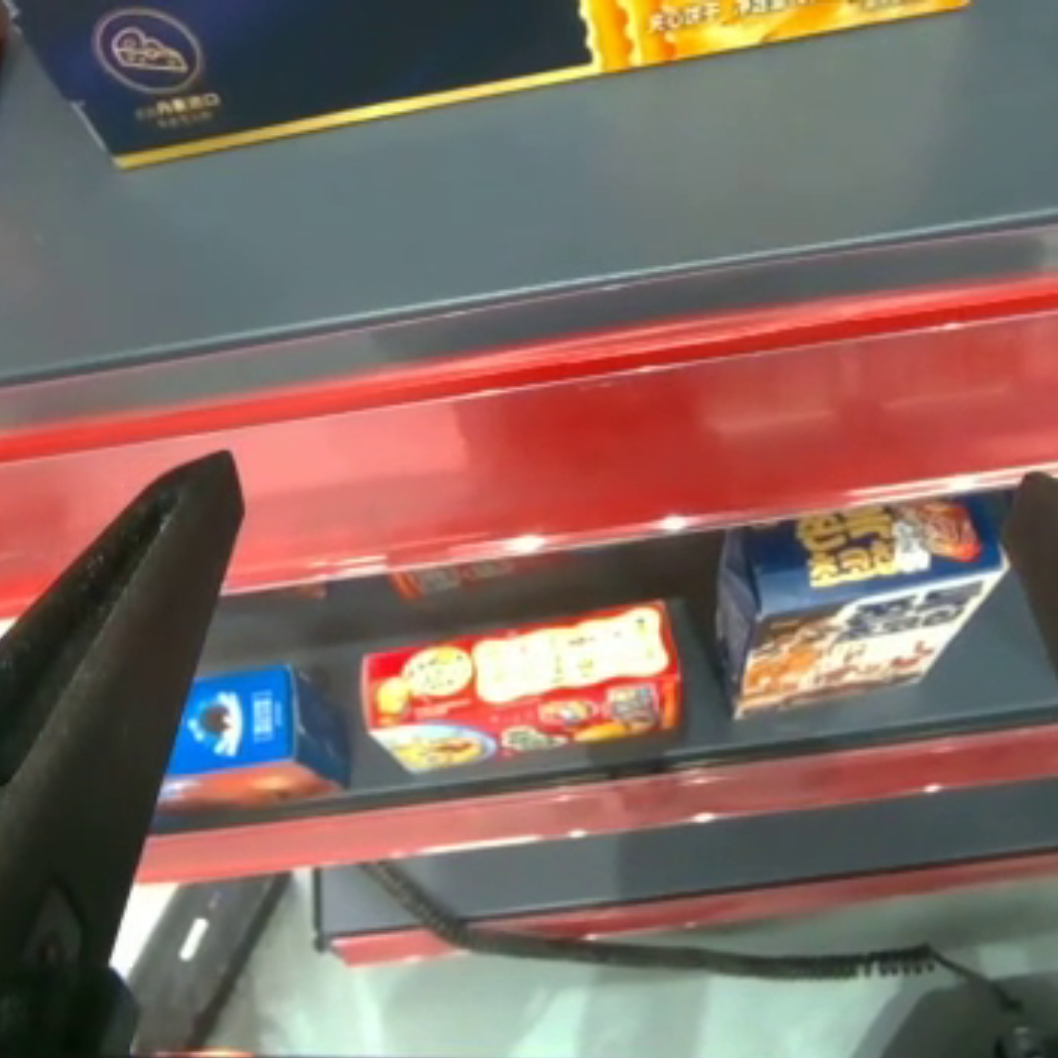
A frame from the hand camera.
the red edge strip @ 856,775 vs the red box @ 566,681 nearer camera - The red box
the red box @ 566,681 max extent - 0.145 m
